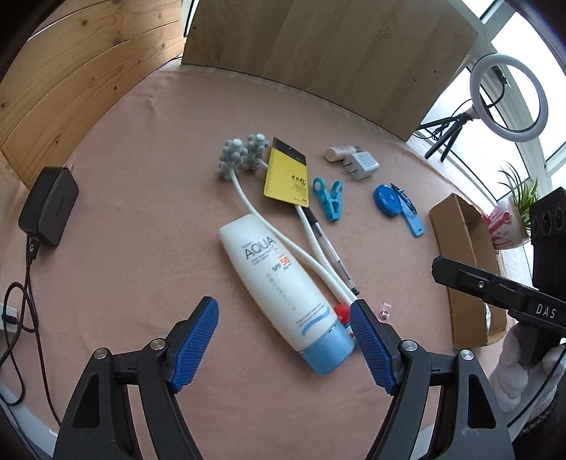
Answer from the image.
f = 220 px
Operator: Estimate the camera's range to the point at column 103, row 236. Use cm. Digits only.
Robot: 14.3
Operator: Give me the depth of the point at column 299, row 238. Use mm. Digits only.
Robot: 210
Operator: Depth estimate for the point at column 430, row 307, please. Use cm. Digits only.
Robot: 23.9
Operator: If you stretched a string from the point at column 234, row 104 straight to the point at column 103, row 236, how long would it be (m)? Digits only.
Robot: 0.247
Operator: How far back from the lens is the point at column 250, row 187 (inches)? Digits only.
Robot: 8.5
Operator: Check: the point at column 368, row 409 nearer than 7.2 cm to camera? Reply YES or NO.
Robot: NO
